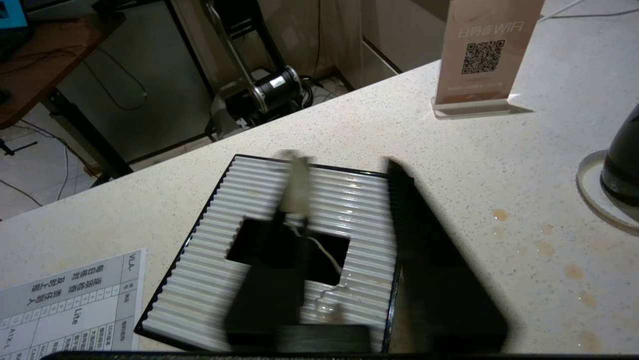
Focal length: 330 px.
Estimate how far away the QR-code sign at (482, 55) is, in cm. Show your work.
Real size ≈ 3.9 cm
Opposite edges: (481, 42), (484, 72)
Size in pixels = √((484 − 481)² + (72 − 42)²) = 30 px
Depth = focal length × real size / size in pixels = 330 × 3.9 / 30 = 42.9 cm
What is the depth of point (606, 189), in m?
0.349
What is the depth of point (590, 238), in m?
0.321
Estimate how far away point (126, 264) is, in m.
0.372
